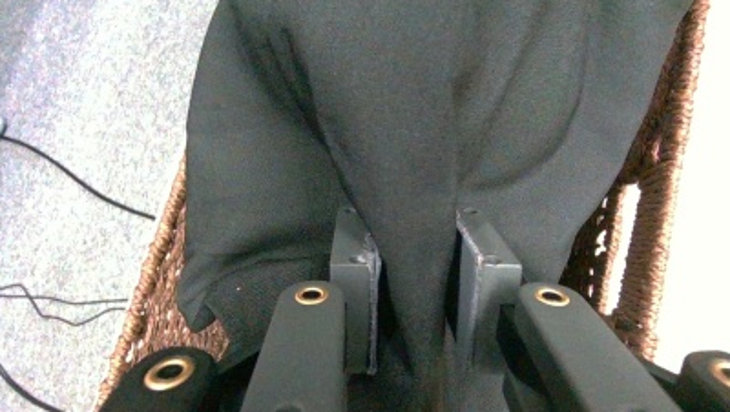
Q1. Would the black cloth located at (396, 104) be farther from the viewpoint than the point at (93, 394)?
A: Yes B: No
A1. B: No

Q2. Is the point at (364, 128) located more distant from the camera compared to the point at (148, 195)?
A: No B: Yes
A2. A: No

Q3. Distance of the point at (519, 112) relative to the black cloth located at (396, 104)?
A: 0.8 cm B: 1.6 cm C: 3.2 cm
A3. C: 3.2 cm

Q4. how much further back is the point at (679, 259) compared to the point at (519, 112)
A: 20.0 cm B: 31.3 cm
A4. A: 20.0 cm

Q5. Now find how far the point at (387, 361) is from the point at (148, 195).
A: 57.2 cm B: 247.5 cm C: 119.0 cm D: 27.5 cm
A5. C: 119.0 cm

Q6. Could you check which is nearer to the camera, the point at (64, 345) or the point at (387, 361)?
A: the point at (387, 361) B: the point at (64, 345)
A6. A: the point at (387, 361)

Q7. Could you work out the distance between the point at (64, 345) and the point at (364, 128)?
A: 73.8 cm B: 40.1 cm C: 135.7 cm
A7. C: 135.7 cm

